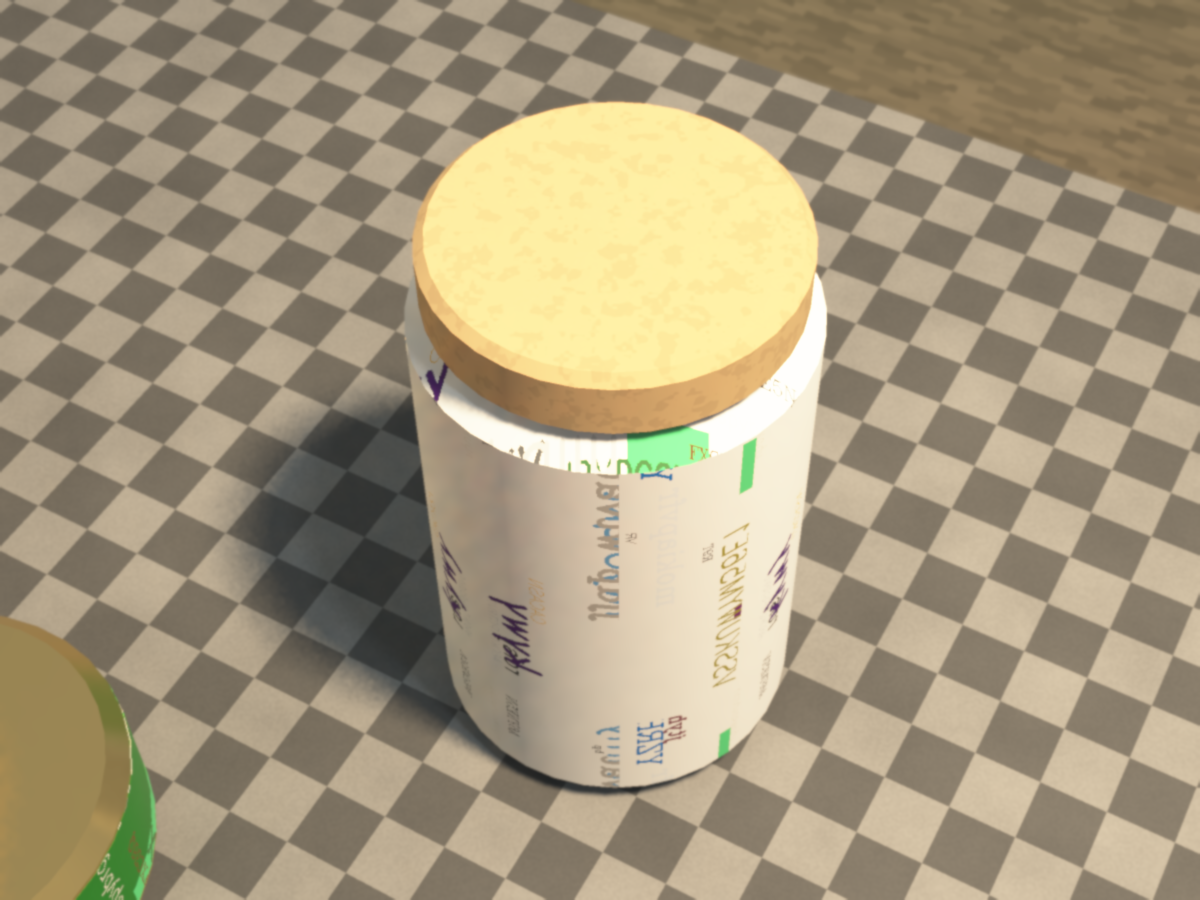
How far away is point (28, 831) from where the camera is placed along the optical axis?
0.354 metres

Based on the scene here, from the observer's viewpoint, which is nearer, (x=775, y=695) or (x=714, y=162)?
(x=714, y=162)

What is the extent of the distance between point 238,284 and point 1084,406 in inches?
8.77

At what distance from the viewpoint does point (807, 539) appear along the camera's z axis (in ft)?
1.442

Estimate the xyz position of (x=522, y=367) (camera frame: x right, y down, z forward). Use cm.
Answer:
(-1.3, -1.3, 29.9)

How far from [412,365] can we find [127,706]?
0.440ft

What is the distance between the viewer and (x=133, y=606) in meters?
0.429

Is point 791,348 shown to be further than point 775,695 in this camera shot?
No

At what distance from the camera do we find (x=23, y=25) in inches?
22.21

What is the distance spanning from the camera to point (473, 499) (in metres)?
0.330

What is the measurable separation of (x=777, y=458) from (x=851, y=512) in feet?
0.403

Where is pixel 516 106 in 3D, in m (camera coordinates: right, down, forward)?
(-0.024, -0.100, 0.539)

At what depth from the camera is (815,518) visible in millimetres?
443

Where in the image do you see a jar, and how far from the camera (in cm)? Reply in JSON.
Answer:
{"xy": [615, 432], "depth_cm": 30.5}

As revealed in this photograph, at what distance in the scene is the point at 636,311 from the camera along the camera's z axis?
0.999 feet

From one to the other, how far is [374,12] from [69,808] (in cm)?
29.4

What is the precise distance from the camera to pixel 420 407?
331 millimetres

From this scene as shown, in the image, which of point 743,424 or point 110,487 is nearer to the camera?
point 743,424
